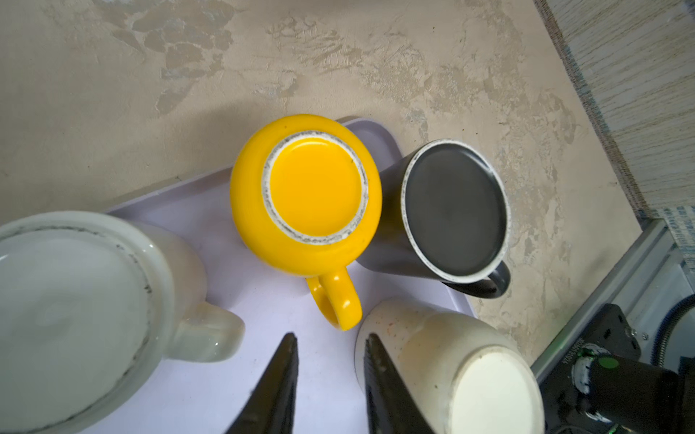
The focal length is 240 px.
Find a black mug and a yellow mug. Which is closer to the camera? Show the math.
Black mug: at (442, 231), depth ~ 13.7 cm
Yellow mug: at (305, 186), depth ~ 11.4 cm
Compare the depths: 11.4 < 13.7
Closer: yellow mug
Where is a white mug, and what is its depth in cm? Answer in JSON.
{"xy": [105, 308], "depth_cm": 9.9}
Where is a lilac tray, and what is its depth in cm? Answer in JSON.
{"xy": [192, 398], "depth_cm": 16.8}
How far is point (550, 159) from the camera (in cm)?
33.1
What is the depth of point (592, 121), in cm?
40.0
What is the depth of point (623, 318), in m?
0.311
